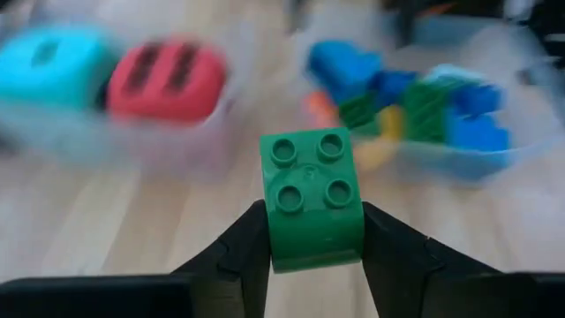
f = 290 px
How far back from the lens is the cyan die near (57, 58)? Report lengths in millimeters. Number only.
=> 213
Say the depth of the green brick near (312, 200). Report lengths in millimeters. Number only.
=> 92
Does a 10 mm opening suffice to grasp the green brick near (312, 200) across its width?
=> no
